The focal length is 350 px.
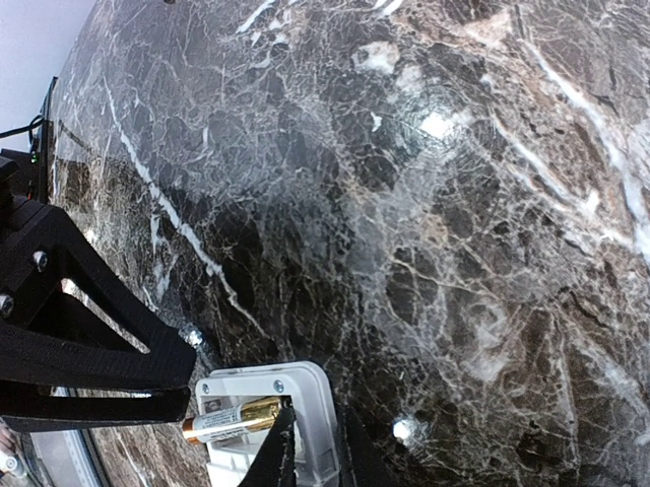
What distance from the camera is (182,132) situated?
0.155 metres

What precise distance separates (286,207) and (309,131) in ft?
0.086

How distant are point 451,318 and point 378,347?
0.022 metres

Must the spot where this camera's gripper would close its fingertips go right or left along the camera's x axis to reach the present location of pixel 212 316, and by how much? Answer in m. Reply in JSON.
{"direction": "left", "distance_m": 0.041}

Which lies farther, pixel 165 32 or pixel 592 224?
pixel 165 32

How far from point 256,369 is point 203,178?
0.082m

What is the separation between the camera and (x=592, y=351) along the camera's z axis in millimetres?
60

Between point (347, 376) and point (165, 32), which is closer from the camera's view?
point (347, 376)

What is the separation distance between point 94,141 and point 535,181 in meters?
0.292

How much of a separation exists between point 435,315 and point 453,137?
0.046 meters

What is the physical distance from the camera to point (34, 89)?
0.438 meters

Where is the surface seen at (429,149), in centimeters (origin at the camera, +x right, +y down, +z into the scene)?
(3.0, -2.5, 8.7)

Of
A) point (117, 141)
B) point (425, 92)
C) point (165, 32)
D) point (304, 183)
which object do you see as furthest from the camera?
point (117, 141)

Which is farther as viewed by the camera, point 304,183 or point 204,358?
point 204,358

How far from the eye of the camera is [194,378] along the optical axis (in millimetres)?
139

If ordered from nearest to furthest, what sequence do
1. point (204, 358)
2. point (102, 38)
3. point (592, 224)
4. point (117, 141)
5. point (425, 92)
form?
1. point (592, 224)
2. point (425, 92)
3. point (204, 358)
4. point (117, 141)
5. point (102, 38)

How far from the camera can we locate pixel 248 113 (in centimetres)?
12.8

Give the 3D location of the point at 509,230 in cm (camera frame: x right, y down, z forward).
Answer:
(4.7, -0.3, 7.5)

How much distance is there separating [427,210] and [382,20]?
65 mm

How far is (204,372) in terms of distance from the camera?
0.135 meters

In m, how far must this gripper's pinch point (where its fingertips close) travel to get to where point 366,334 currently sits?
0.030

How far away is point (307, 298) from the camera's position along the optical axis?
0.352 feet

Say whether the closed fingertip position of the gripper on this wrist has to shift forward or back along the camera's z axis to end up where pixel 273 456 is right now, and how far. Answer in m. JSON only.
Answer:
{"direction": "back", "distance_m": 0.027}

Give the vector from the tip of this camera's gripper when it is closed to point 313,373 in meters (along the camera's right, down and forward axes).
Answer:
(-0.001, -0.014, 0.003)

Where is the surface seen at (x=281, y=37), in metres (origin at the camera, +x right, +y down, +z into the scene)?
(-0.013, -0.082, 0.121)

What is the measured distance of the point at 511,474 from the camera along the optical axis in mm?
67

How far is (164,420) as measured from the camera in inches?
4.34
